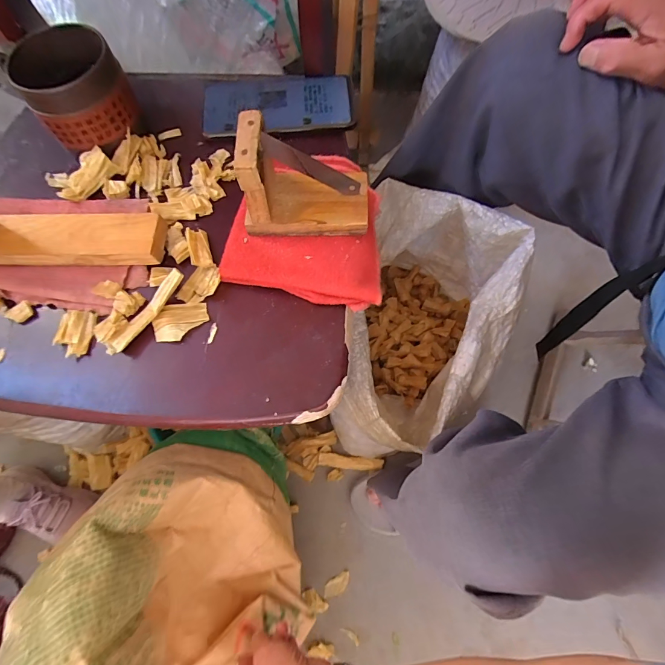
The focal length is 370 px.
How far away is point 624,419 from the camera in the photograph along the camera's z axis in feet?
1.06

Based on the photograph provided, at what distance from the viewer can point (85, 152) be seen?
0.38 m

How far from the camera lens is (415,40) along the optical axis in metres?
0.92

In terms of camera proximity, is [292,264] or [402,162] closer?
[292,264]

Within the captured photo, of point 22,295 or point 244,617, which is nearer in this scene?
point 22,295

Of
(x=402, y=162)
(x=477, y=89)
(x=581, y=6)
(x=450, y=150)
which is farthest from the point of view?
(x=402, y=162)

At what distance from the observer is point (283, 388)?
11.66 inches

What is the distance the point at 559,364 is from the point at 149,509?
73.9 cm

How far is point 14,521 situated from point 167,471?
14.82 inches

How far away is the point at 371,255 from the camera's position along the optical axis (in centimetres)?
35.2

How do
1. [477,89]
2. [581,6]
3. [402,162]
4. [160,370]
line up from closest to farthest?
[160,370] → [581,6] → [477,89] → [402,162]

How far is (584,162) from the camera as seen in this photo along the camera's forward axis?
40.3 centimetres

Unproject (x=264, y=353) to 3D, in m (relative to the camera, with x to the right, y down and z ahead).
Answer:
(-0.058, 0.019, 0.306)

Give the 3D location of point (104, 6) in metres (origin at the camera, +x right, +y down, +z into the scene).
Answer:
(-0.293, -0.413, 0.481)

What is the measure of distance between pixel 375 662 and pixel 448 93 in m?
0.82

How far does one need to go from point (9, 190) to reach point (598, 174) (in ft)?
2.06

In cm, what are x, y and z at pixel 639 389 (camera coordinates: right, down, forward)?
(29.2, 5.6, 36.0)

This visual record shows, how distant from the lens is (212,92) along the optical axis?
0.41 m

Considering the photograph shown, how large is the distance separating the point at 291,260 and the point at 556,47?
31.6cm

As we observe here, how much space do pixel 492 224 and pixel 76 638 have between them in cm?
62.1

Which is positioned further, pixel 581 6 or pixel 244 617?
pixel 244 617

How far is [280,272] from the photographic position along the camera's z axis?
326 millimetres

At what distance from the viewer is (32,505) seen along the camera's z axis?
0.57 m
